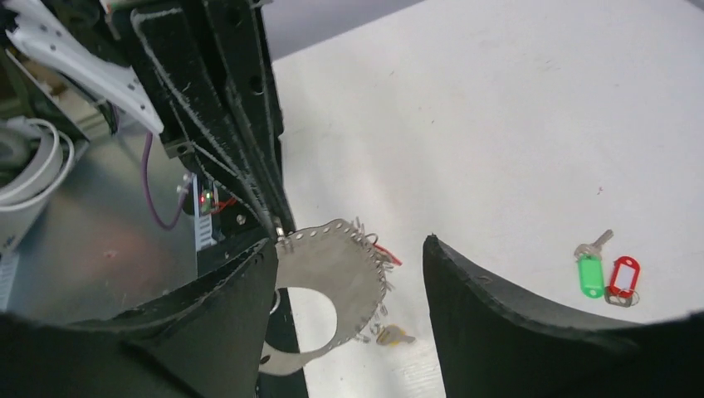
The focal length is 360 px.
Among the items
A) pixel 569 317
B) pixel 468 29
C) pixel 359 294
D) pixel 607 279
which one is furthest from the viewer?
pixel 468 29

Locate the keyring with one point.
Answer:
(332,264)

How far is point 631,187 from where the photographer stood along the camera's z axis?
0.426 meters

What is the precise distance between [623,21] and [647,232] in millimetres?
363

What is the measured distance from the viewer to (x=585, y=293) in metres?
0.383

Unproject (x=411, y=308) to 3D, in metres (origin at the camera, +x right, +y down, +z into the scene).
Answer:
(0.069, 0.124, 0.419)

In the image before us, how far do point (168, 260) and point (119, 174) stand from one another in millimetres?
241

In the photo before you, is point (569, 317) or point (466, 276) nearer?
point (569, 317)

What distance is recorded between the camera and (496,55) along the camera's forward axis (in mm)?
581

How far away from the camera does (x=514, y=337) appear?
65 mm

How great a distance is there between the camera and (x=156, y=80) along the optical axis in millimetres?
194

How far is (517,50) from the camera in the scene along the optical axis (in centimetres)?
57.5

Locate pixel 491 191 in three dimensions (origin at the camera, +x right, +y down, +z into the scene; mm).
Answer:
(180, -13, 466)

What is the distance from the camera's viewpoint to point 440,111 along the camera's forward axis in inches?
21.68

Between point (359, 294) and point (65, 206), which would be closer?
point (359, 294)

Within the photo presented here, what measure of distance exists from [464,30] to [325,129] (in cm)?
30.7

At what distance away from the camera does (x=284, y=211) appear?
0.211 meters

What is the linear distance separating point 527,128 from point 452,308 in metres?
0.472
